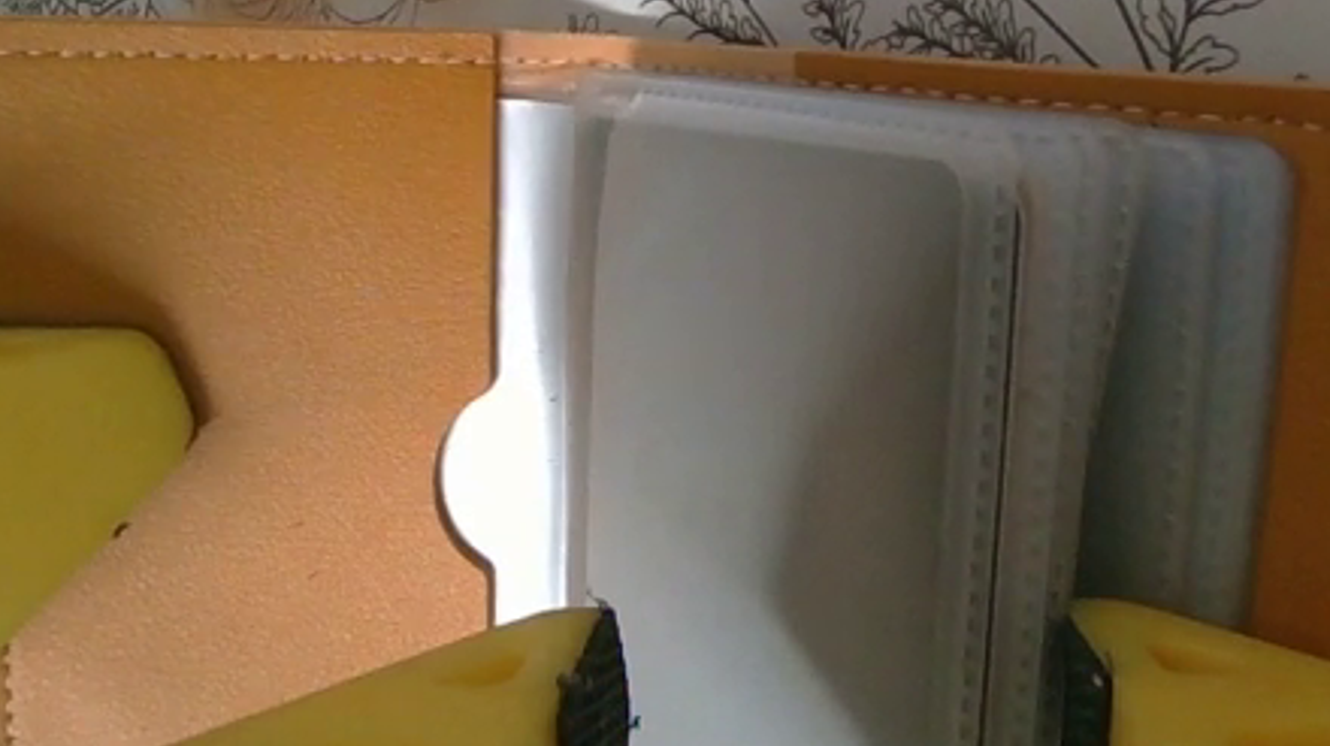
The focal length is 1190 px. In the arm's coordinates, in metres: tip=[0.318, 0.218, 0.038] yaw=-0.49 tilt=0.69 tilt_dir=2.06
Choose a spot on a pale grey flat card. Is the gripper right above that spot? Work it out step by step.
Pale grey flat card: at (784, 451)
Spot straight below the gripper: (835, 656)
Offset right in the picture ≈ -0.006 m
Offset up in the picture ≈ 0.015 m
Picture right, in the arm's axes = (cos(yaw), sin(yaw)) = (cos(-0.49), sin(-0.49)) = (0.882, -0.471)
Picture up, in the arm's axes = (-sin(yaw), cos(yaw)) = (0.471, 0.882)
Move = offset right × picture right + offset up × picture up = -0.006 × (0.882, -0.471) + 0.015 × (0.471, 0.882) = (0.002, 0.016) m
New position = tip + move = (0.318, 0.218) + (0.002, 0.016) = (0.320, 0.234) m
Length of the move = √(0.002² + 0.016²) = 0.016 m
Lined up (within 0.02 m)? 0.016 < 0.02, so yes
